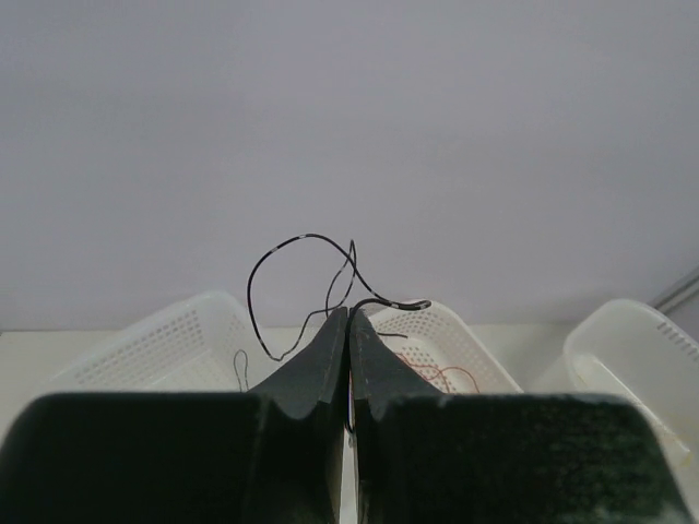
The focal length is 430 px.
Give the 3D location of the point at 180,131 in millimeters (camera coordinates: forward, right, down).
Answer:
(416, -167, -134)

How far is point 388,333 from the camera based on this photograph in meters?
0.721

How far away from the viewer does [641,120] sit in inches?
19.59

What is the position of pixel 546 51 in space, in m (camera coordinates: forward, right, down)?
(0.413, 0.189, -0.211)

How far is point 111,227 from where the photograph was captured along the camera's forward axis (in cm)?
49.7

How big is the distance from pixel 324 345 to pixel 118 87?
37.8cm

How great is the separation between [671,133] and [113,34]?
0.613 meters

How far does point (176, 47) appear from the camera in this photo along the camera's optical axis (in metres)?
0.356

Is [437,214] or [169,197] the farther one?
[437,214]

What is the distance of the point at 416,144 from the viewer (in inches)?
18.65

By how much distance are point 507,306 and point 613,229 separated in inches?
8.76

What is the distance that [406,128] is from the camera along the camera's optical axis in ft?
1.492

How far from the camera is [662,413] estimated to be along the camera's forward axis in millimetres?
771

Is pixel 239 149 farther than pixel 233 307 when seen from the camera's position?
No

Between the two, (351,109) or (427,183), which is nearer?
(351,109)

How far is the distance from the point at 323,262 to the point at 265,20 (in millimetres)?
327

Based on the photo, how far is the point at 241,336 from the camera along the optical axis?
2.022ft
